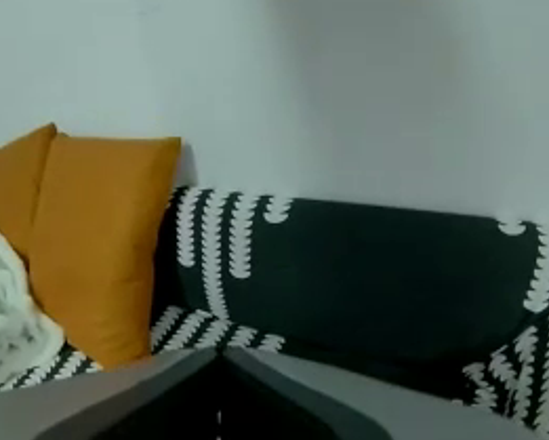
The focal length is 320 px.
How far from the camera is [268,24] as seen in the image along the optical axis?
1.447 ft

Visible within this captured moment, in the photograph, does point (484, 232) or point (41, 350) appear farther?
point (41, 350)

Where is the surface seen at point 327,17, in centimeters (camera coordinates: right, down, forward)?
(8.3, -28.9, 41.0)

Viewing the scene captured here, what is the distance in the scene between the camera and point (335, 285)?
1.935 feet

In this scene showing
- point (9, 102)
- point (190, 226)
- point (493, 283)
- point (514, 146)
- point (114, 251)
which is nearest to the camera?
point (514, 146)

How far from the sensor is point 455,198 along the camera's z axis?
0.499 m

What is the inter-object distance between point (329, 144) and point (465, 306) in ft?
1.194

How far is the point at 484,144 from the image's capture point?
17.04 inches

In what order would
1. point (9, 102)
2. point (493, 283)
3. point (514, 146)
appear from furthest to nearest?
point (9, 102) > point (493, 283) > point (514, 146)

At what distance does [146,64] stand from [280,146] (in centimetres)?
31.5

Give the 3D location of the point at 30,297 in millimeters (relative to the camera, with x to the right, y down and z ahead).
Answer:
(-547, 188, 588)

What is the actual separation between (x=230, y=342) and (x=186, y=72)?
581 mm

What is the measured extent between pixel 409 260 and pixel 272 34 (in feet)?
1.411

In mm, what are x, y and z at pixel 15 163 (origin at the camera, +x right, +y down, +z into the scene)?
(-768, -164, 750)

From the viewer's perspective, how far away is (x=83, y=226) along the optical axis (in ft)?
1.938

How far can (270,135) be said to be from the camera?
0.557 m

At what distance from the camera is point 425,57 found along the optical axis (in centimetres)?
39.7

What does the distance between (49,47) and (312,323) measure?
88.5 cm

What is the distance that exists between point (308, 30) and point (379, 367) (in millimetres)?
627

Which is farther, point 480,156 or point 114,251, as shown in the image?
point 114,251

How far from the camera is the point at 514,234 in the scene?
0.463 meters

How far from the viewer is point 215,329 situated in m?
0.728

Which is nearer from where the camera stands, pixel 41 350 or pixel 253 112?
pixel 253 112
